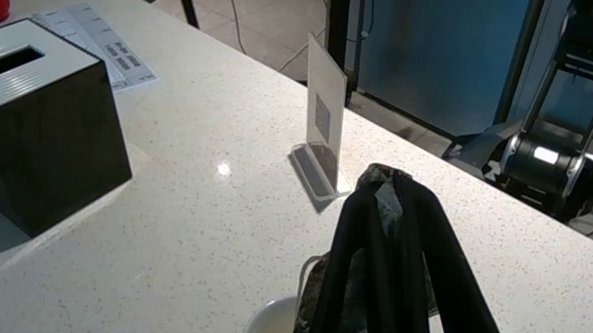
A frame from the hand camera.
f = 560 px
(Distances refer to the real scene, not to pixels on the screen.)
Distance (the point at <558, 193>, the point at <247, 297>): 38.4 inches
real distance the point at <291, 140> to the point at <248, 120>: 2.8 inches
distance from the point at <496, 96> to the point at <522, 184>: 16.4 inches
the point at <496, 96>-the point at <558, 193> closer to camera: the point at <558, 193>
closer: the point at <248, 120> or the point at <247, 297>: the point at <247, 297>
